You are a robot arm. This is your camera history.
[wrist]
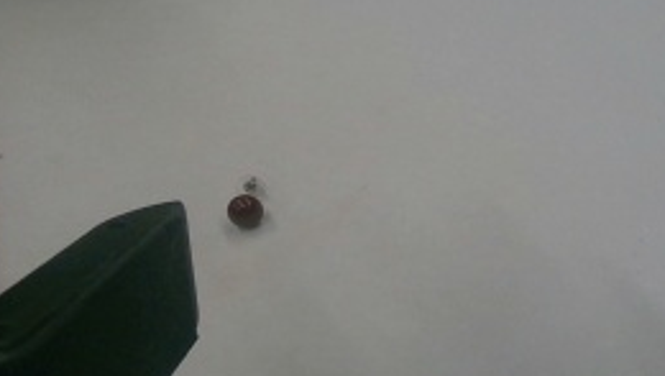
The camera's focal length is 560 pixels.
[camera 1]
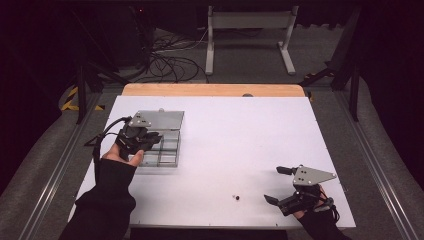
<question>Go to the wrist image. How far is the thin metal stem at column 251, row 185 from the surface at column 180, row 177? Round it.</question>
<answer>about 1 in</answer>
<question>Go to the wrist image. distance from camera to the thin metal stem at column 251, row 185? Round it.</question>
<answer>about 8 in</answer>
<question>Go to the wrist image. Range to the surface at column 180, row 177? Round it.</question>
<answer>about 8 in</answer>
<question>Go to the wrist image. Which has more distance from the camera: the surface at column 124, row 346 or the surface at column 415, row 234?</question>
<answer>the surface at column 415, row 234</answer>
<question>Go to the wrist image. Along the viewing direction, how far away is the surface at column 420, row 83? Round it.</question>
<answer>about 9 in</answer>
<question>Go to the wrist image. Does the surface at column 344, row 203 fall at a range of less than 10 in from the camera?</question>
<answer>yep</answer>
